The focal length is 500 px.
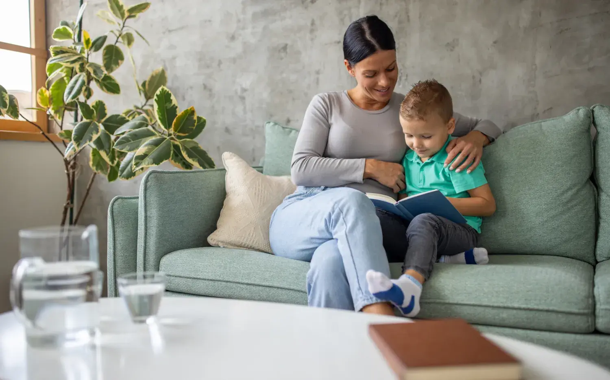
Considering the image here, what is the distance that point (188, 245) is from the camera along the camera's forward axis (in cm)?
184

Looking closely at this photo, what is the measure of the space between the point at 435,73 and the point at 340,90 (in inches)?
18.1

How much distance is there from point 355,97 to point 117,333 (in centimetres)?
137

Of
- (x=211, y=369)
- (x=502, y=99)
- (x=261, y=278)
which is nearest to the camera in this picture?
(x=211, y=369)

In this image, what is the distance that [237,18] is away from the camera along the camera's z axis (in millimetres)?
2645

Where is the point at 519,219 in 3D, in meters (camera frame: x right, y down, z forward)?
(0.75, 0.10, 1.72)

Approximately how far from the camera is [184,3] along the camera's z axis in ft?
9.00

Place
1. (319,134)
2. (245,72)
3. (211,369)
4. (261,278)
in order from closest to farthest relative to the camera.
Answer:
(211,369), (261,278), (319,134), (245,72)

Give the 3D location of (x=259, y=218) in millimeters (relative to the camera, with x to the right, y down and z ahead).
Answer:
(-170, 106, 1852)

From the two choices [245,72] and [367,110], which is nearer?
[367,110]

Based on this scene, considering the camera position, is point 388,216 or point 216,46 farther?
point 216,46

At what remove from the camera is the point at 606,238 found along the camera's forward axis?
1.66 metres

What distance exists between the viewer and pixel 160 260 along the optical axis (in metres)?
1.74

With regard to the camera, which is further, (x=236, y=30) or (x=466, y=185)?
(x=236, y=30)

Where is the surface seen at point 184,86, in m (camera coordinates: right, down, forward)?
(-0.67, -0.58, 2.76)

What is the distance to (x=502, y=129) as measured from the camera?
2207 mm

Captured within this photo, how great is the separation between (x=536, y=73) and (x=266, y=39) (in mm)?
1311

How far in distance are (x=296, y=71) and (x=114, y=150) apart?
98cm

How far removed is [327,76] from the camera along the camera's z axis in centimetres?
247

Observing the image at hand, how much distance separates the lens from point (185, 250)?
1.77m

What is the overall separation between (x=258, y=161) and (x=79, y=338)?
196 cm

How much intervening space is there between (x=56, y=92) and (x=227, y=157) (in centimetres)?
109

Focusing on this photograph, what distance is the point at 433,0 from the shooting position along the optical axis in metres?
2.27
